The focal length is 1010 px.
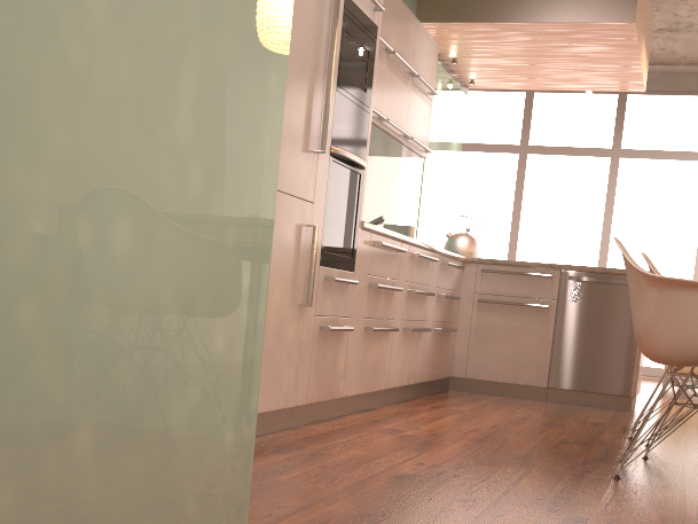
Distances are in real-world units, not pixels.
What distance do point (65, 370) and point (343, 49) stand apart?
3.41m

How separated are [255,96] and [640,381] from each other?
5999 millimetres

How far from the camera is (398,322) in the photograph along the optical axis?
5.40 m

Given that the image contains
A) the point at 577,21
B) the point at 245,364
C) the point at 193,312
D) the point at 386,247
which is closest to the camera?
the point at 193,312

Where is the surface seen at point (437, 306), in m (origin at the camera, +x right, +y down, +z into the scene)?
(0.54, 0.28, 6.22)

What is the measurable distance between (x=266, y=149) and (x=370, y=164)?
18.6 feet

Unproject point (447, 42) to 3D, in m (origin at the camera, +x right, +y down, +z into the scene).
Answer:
(0.77, -1.70, 8.31)

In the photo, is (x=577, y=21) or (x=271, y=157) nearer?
(x=271, y=157)

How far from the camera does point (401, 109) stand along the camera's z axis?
628 centimetres

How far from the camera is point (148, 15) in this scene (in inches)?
43.1

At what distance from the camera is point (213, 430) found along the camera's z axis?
1310 millimetres

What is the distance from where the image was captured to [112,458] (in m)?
1.07

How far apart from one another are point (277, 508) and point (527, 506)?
2.57 feet

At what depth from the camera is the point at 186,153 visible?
1.19 m

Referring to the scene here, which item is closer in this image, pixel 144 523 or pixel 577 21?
pixel 144 523

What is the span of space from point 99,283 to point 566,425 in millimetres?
4461

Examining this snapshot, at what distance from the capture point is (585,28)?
24.8ft

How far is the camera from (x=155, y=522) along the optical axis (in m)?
1.17

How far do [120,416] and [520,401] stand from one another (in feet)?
18.2

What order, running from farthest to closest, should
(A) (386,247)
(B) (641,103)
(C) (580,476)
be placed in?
1. (B) (641,103)
2. (A) (386,247)
3. (C) (580,476)

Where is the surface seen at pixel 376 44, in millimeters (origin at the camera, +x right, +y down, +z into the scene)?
(119, -950, 4653)

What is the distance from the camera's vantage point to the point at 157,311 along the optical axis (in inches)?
45.2

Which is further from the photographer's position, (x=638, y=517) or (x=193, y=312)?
(x=638, y=517)
